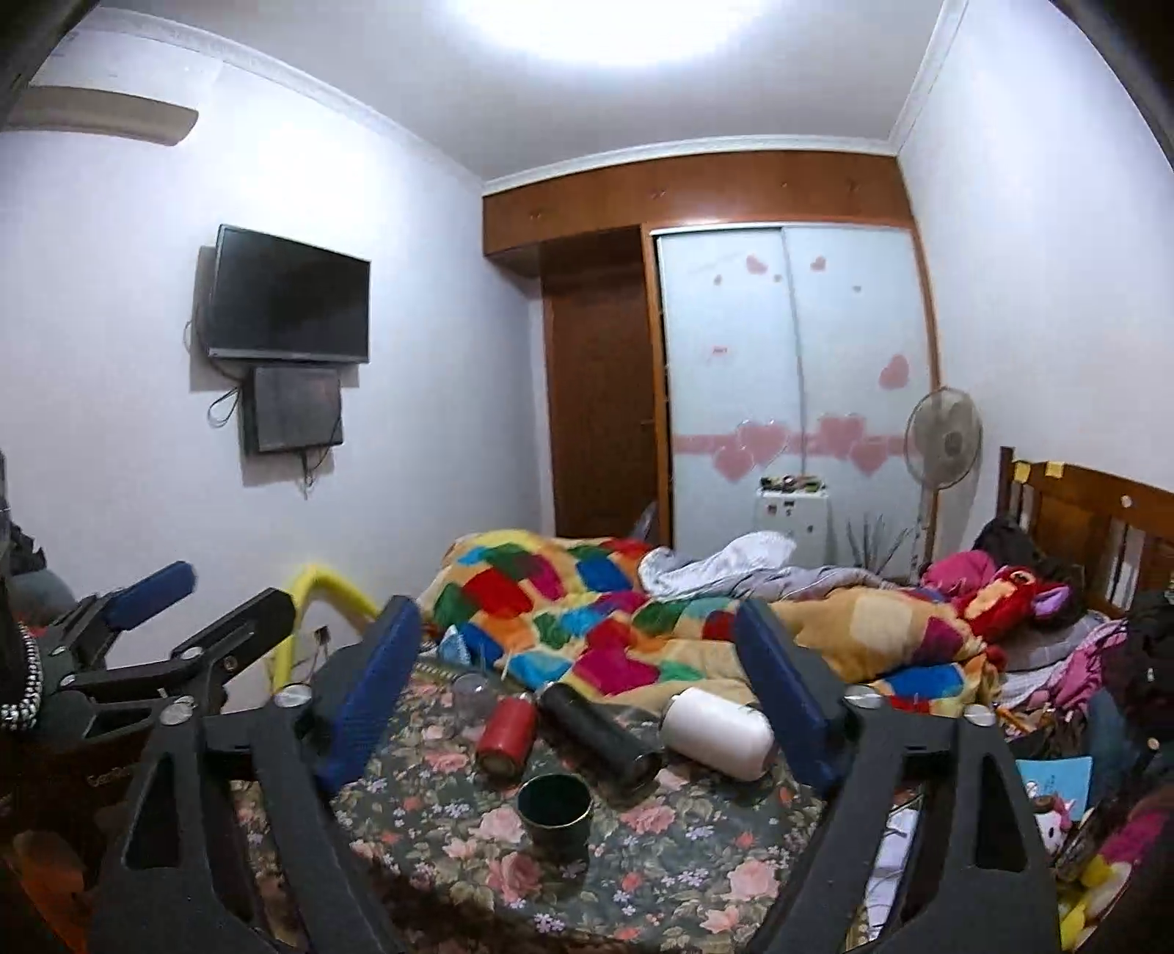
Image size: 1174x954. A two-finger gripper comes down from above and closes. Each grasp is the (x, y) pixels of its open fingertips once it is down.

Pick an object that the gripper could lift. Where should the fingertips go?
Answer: [[511, 821], [602, 808]]

